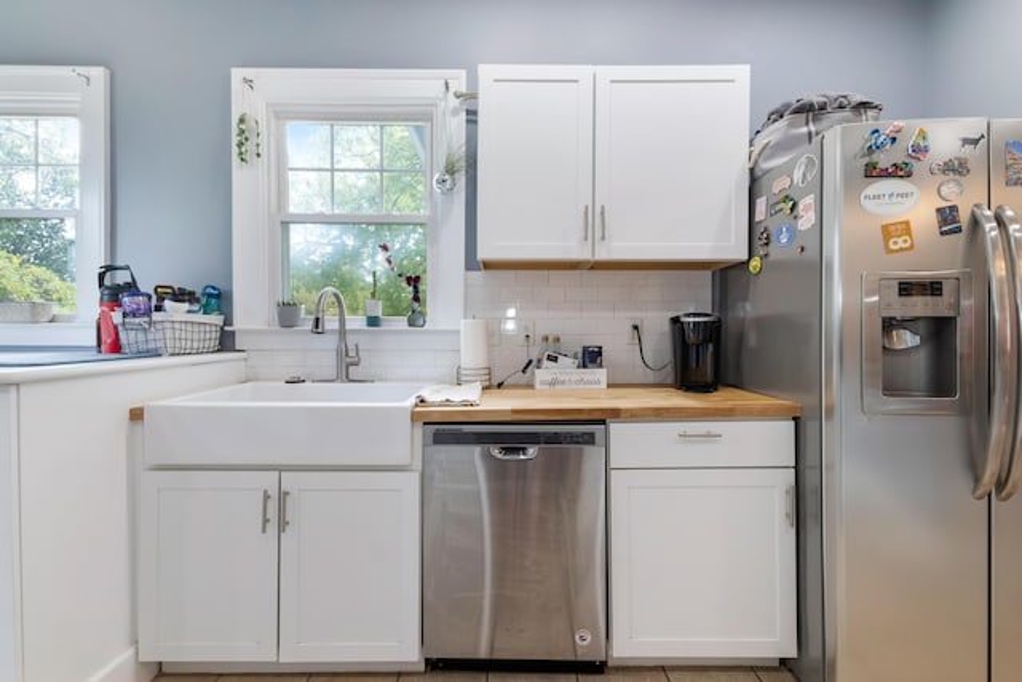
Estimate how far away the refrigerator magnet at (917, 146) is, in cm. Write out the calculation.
Edges: (919, 127), (919, 160)
Real size ≈ 9.4 cm
Size in pixels = 160 - 127 = 33 px
Focal length ≈ 500 px
Distance from the camera = focal length × real size / size in pixels = 500 × 9.4 / 33 = 142.4 cm
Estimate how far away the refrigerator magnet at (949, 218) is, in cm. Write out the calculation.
Edges: (946, 205), (951, 235)
Real size ≈ 8.4 cm
Size in pixels = √((951 - 946)² + (235 - 205)²) = 30 px
Distance from the camera = focal length × real size / size in pixels = 500 × 8.4 / 30 = 140.0 cm
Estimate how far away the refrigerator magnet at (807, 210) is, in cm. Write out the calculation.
Edges: (807, 195), (806, 230)
Real size ≈ 10.8 cm
Size in pixels = √((807 - 806)² + (230 - 195)²) = 35 px
Distance from the camera = focal length × real size / size in pixels = 500 × 10.8 / 35 = 154.3 cm
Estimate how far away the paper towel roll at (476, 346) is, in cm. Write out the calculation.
Edges: (473, 318), (474, 368)
Real size ≈ 21.2 cm
Size in pixels = √((474 - 473)² + (368 - 318)²) = 50 px
Distance from the camera = focal length × real size / size in pixels = 500 × 21.2 / 50 = 212.0 cm
